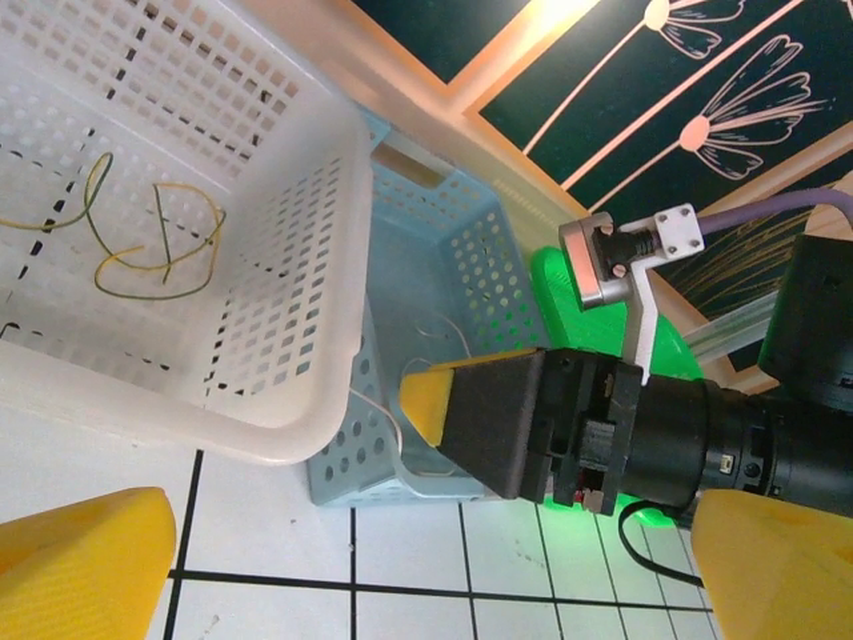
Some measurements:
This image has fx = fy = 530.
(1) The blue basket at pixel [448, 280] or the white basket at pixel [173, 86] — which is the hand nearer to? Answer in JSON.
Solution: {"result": "white basket"}
